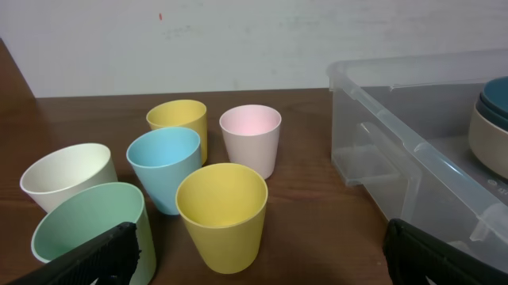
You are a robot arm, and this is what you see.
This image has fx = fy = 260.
Input: Measure longest side of the yellow cup at <223, 192>.
A: 10 cm B: 46 cm C: 28 cm D: 16 cm
Output: A
Input: What width must the gripper clear to close on the yellow cup at <223, 192>?
A: 4 cm B: 2 cm C: 3 cm D: 7 cm
Output: D
Input: Give the 3D distance separating the small white bowl at <487, 134> and the container at <425, 151>.
A: 13 cm B: 20 cm
Output: B
